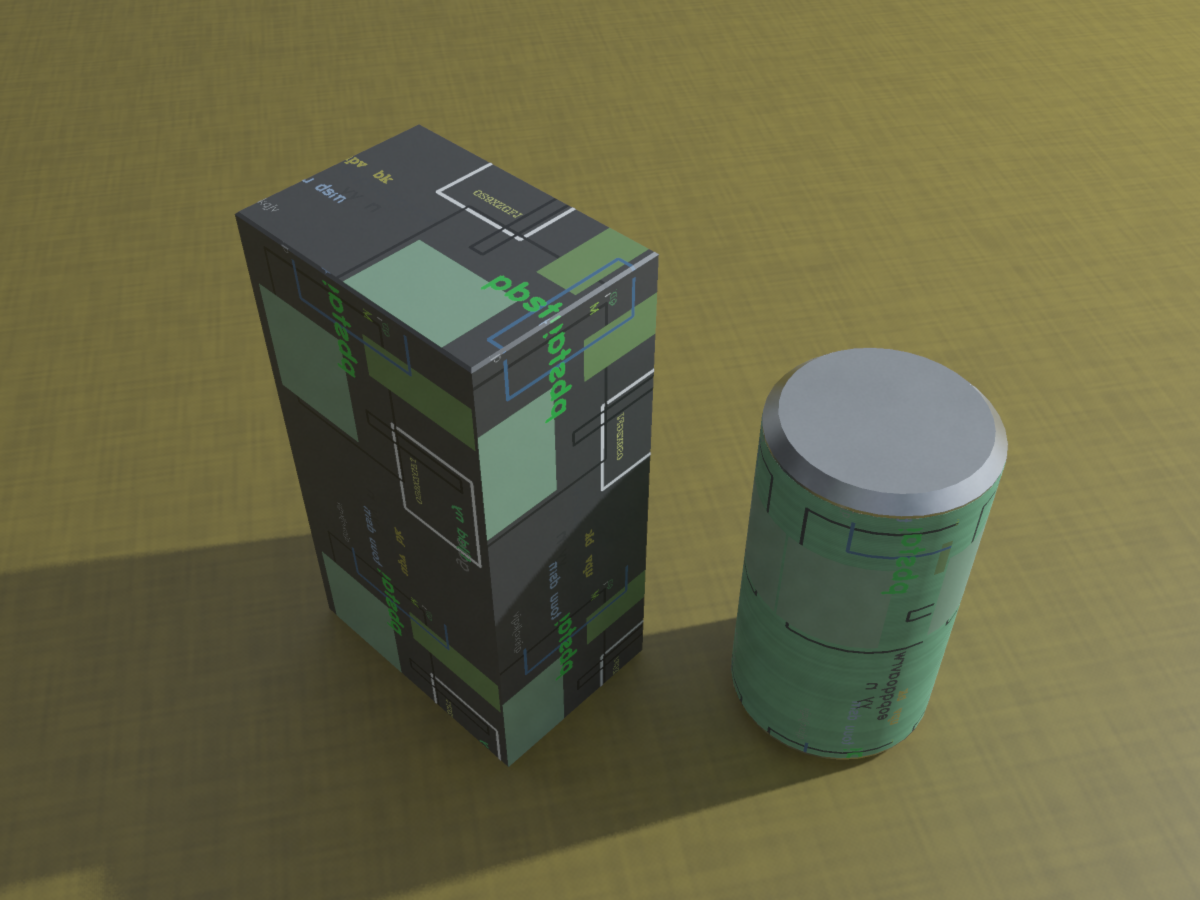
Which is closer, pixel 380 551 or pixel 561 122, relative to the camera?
pixel 380 551

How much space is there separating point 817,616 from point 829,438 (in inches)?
2.13

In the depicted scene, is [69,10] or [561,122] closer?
[561,122]

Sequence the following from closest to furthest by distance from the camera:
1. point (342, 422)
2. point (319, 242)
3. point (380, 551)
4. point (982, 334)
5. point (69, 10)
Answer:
point (319, 242) < point (342, 422) < point (380, 551) < point (982, 334) < point (69, 10)

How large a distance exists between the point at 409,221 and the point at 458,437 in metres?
0.062

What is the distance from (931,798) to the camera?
1.281ft

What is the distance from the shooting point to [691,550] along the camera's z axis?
0.464 meters

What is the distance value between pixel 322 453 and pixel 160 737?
4.57 inches

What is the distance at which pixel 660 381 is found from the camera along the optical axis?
53.2cm

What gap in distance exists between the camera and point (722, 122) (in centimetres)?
68.8

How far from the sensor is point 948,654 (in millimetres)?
430

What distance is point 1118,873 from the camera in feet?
1.223

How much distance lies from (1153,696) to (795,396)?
0.180 metres

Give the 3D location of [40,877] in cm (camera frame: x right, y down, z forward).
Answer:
(-16.7, 12.7, 37.1)

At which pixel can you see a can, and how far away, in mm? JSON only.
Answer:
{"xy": [860, 546], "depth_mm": 326}

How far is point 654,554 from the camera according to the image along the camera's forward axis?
0.463m

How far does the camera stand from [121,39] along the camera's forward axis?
758 mm

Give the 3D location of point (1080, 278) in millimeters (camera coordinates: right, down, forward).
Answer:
(226, -81, 585)
